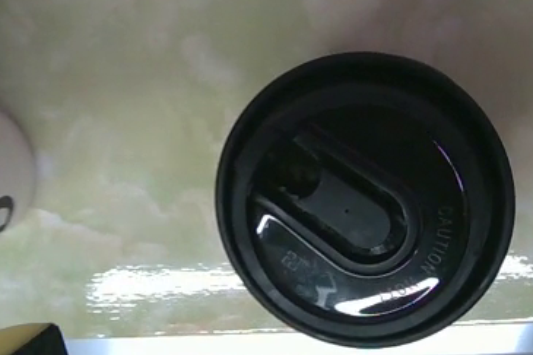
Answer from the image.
How far back from the lens is the black lid @ (367, 187)? A rough figure will do. Use a full sentence.
The depth of the black lid @ (367, 187) is 16 centimeters.

I'd like to know the width of the black lid @ (367, 187). A rough figure will do. Use a full sentence.
To grasp the black lid @ (367, 187), the gripper must open about 8 centimeters.

